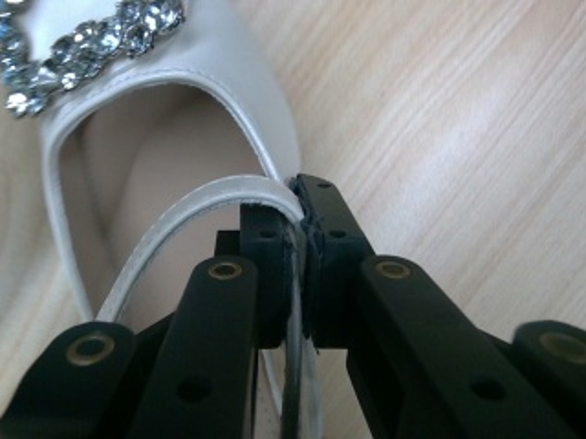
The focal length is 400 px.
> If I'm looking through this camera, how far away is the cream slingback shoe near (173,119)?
Approx. 0.144 meters
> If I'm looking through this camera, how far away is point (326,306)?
Approx. 0.086 meters
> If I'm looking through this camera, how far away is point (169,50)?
Approx. 0.121 meters
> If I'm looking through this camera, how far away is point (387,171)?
Approx. 0.149 meters
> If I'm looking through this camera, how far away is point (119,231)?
Approx. 0.145 meters
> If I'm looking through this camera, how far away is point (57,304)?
Approx. 0.146 meters
